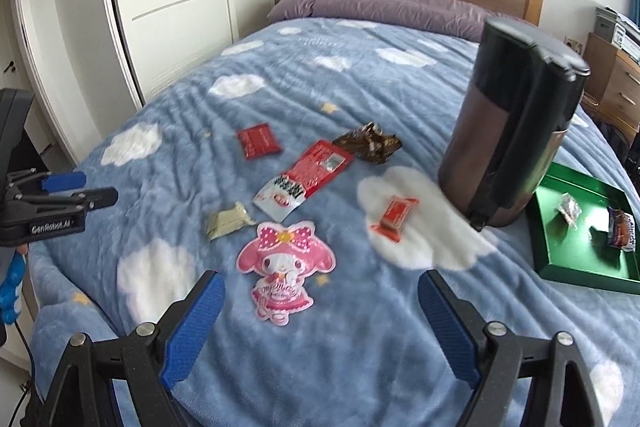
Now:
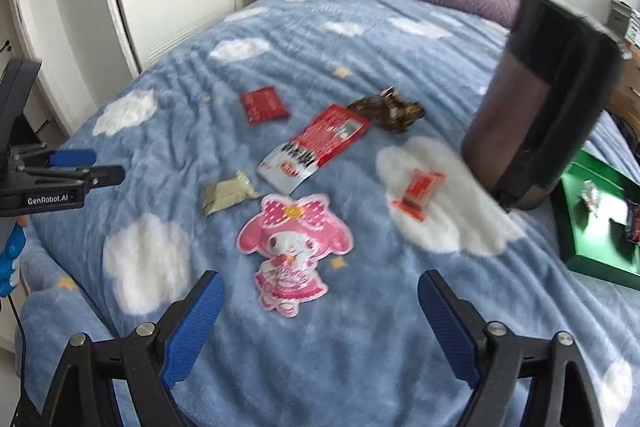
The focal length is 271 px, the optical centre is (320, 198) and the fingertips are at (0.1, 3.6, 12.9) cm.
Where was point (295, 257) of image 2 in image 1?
[286, 275]
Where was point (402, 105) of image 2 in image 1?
[380, 139]
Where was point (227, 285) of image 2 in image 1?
[227, 299]
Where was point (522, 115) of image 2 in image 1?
[486, 141]
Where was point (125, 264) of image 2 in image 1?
[137, 282]
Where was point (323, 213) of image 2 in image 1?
[310, 237]
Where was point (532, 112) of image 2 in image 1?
[495, 137]
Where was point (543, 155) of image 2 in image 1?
[500, 178]
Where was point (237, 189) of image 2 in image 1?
[236, 218]
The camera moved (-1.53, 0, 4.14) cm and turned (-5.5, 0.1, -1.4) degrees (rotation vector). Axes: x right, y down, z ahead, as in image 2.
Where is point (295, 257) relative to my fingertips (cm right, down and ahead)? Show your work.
Same point in image 1: (286, 275)
Lens distortion: too large to triangulate
Depth ≈ 22.8 cm
Right of the camera ≈ -2.2 cm
Down from the camera ≈ 5.1 cm
Offset = (right, down, depth) - fingertips = (-2.2, 5.1, 22.8) - (0.1, 3.6, 12.9) = (-2.3, 1.5, 9.9) cm
Would closing now pinch that exact spot? no
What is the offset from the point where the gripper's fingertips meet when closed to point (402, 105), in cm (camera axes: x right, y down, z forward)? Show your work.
Same point in image 1: (380, 139)
Lens distortion: too large to triangulate
Depth ≈ 30.2 cm
Right of the camera ≈ 9.8 cm
Down from the camera ≈ -11.2 cm
Offset = (right, down, depth) - fingertips = (9.8, -11.2, 30.2) - (0.1, 3.6, 12.9) = (9.7, -14.8, 17.3) cm
Would closing now pinch that exact spot? no
